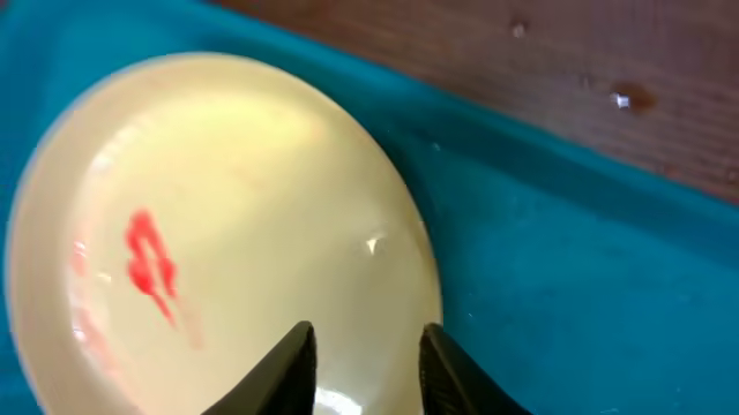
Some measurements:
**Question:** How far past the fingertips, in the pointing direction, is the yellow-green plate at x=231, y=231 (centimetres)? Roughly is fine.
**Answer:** 6 centimeters.

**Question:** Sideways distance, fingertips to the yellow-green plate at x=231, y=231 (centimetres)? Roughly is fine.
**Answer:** About 6 centimeters to the left, I think.

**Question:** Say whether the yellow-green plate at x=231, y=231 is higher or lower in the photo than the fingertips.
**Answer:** In the photo, the yellow-green plate at x=231, y=231 appears higher than the fingertips.

